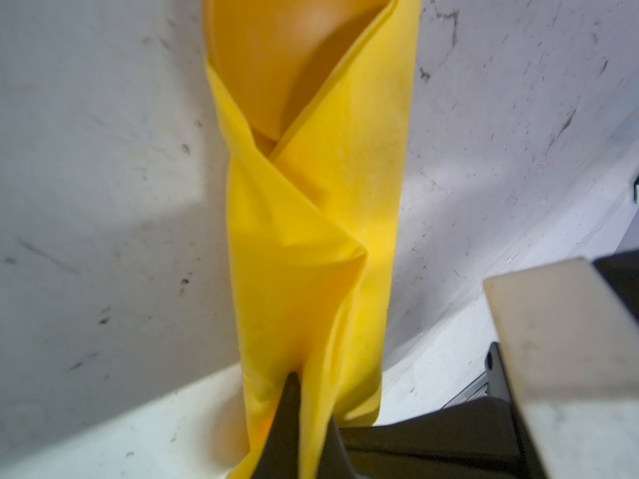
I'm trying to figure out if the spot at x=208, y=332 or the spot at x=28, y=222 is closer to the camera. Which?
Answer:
The spot at x=28, y=222
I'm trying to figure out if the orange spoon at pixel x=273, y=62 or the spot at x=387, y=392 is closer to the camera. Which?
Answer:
The orange spoon at pixel x=273, y=62
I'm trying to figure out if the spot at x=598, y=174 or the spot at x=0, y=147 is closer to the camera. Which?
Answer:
The spot at x=0, y=147
